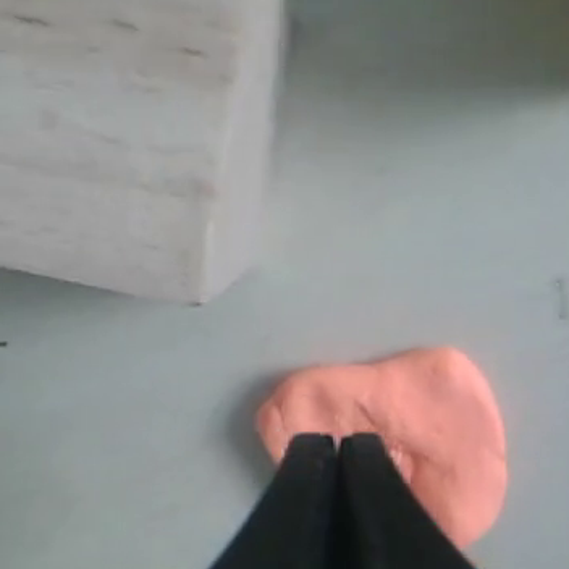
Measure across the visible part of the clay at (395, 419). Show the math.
Real span ≈ 5.8 cm
Edges: (297, 373), (505, 470)
Apparent span = √((505 - 297)² + (470 - 373)²) = 230 px
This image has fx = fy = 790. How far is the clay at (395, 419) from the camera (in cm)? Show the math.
Distance from the camera = focal length × real span / apparent span = 790 × 5.8 / 230 = 19.9 cm
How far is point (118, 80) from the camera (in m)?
0.14
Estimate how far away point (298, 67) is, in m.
0.20
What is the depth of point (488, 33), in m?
0.19
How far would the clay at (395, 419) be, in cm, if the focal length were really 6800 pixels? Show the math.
Distance from the camera = focal length × real span / apparent span = 6800 × 5.8 / 230 = 171.5 cm
